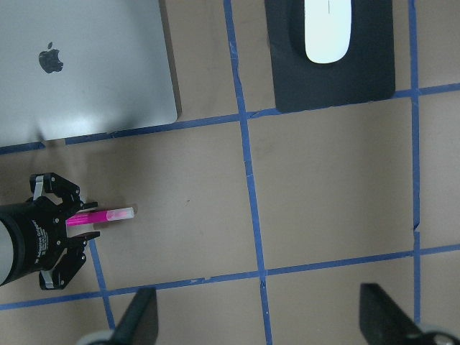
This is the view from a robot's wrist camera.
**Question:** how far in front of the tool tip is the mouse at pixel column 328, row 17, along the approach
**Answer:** Roughly 275mm ahead of the tips.

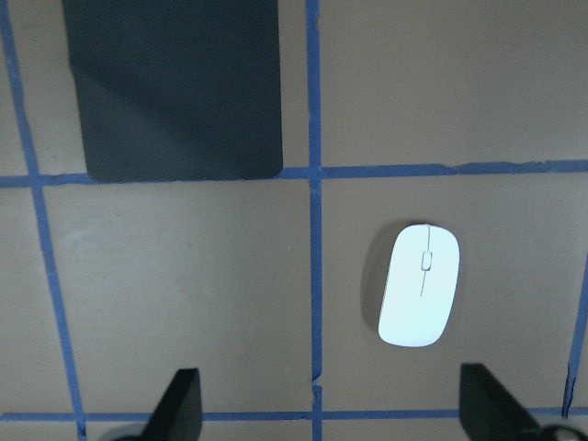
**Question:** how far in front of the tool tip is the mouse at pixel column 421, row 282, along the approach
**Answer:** Roughly 192mm ahead of the tips.

